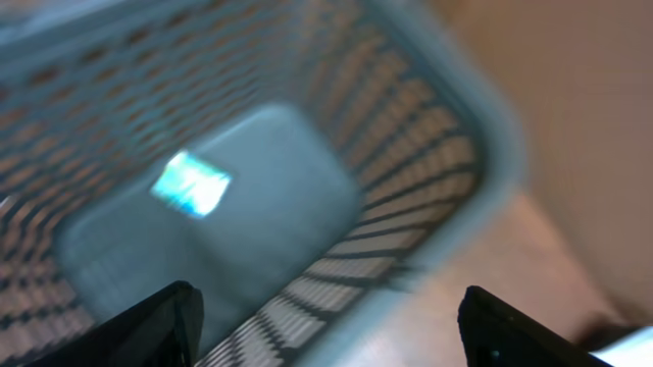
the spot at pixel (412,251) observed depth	23.7 cm
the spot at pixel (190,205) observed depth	43.0 cm
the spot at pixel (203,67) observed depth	34.3 cm
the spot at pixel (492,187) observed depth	24.8 cm
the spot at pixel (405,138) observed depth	35.8 cm
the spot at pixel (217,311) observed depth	40.2 cm
